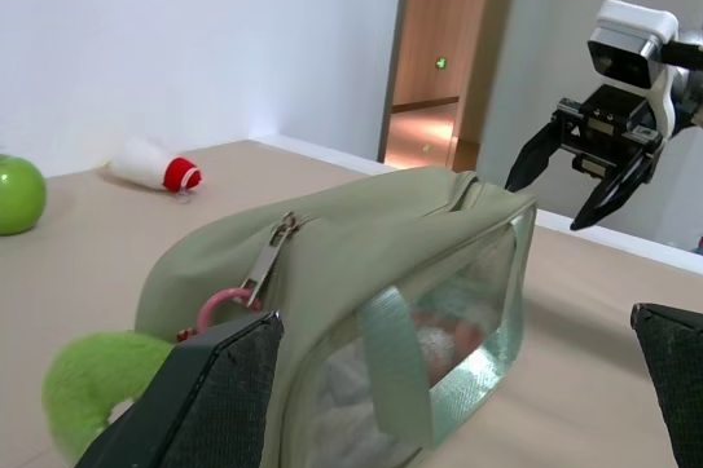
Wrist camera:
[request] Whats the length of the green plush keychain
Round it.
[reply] Roughly 4cm at its longest.
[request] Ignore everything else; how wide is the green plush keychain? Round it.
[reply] Around 3cm across.
